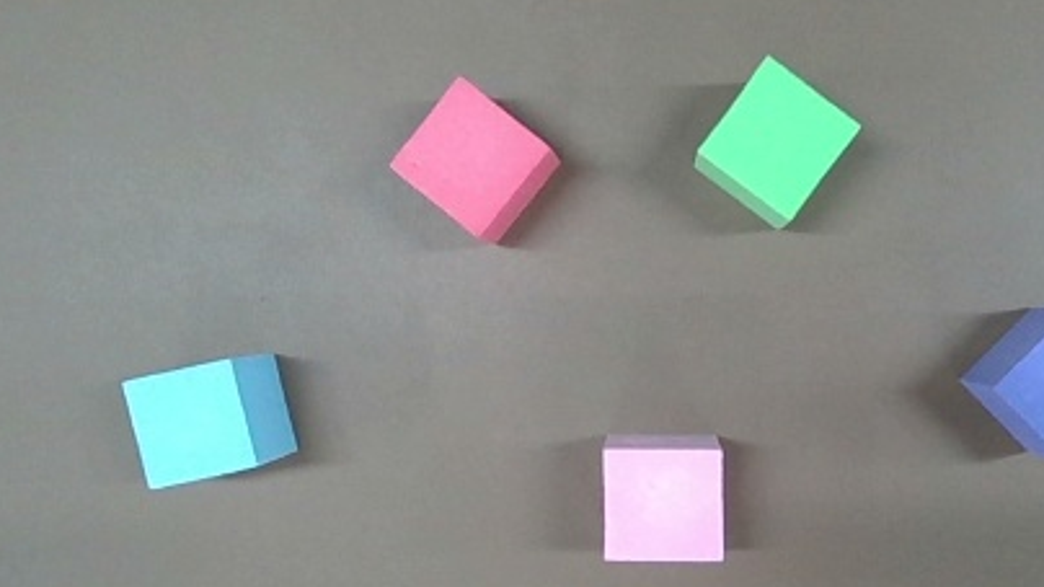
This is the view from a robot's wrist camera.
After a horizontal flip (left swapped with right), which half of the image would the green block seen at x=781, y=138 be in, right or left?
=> left
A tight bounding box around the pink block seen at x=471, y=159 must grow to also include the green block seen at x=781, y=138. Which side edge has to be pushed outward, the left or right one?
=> right
